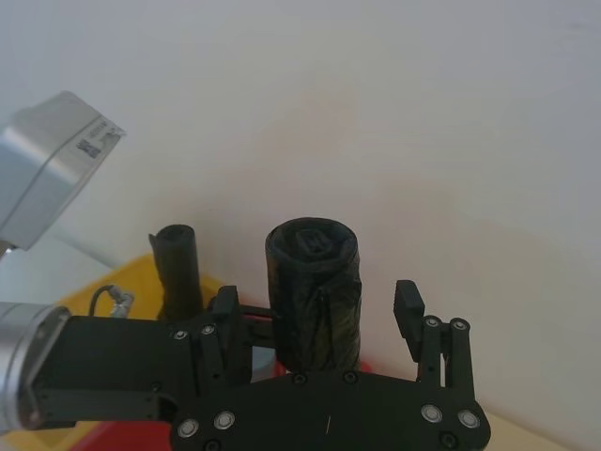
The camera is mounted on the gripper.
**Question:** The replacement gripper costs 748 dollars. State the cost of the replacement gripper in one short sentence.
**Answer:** The replacement gripper costs 748 dollars.

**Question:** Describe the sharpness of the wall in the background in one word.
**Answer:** Blurry

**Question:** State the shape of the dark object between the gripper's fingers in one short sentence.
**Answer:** It is shaped like an upright cylinder.

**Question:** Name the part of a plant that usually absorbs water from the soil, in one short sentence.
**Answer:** The roots usually absorb water from the soil.

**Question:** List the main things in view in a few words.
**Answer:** Black rolls, gripper, yellow container, pale wall

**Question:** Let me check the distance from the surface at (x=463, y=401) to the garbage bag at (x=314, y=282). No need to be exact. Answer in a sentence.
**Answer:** As the crow flies, the surface at (x=463, y=401) to the garbage bag at (x=314, y=282) is 0.06 meters.

